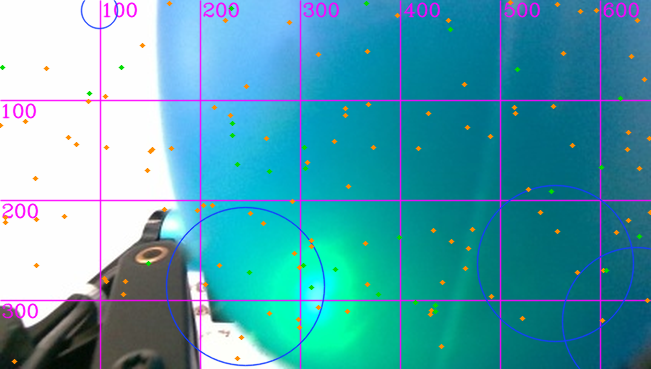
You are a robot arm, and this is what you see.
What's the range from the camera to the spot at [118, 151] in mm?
214 mm
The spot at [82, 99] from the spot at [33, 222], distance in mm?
98 mm
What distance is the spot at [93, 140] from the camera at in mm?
219 mm
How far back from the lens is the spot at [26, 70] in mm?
255 mm
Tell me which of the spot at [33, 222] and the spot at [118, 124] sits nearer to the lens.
the spot at [33, 222]
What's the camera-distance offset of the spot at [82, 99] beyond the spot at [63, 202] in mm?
45 mm
